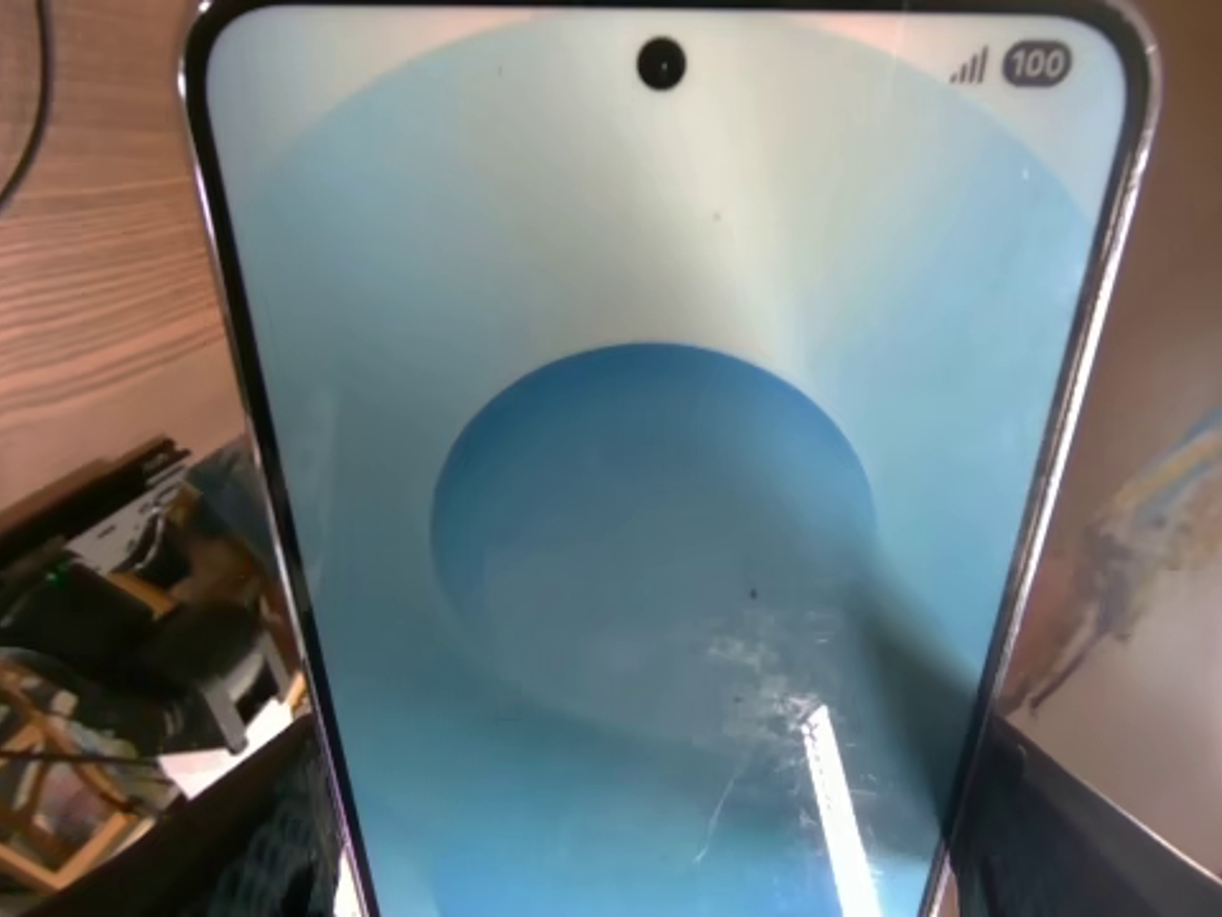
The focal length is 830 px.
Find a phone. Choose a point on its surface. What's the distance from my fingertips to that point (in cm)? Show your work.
Where the fingertips would meet: at (645, 753), depth ≈ 9.5 cm
Phone: at (665, 263), depth ≈ 6.9 cm
Ahead = object depth - fingertip depth = 6.9 - 9.5 = -2.6 cm
Right of the fingertips ≈ 0.2 cm
Down from the fingertips ≈ -5.0 cm
Distance = √(ahead² + right² + down²) = √((-2.6)² + 0.2² + (-5.0)²) = 5.6 cm
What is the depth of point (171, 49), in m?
0.36
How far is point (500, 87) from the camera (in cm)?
6.4
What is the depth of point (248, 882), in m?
0.07
